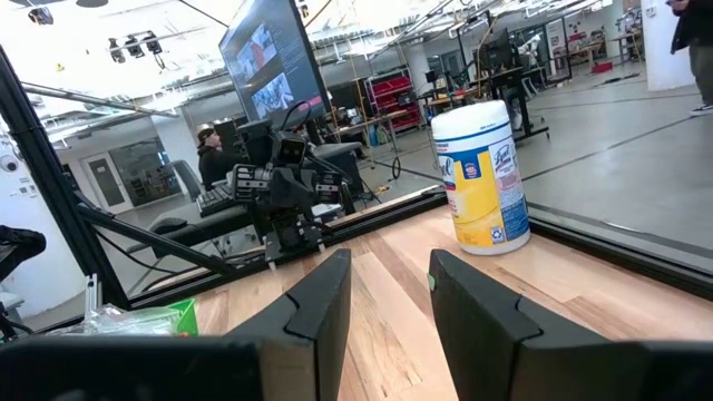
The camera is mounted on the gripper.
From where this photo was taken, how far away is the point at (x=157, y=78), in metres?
4.890 m
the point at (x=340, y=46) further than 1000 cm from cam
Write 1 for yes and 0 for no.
0
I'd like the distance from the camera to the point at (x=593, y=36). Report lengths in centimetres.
556.8 cm
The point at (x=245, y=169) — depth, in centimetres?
55.5 cm
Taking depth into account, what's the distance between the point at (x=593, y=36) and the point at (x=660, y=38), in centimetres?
140.2 cm
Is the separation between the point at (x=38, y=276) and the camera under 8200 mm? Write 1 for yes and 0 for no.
1
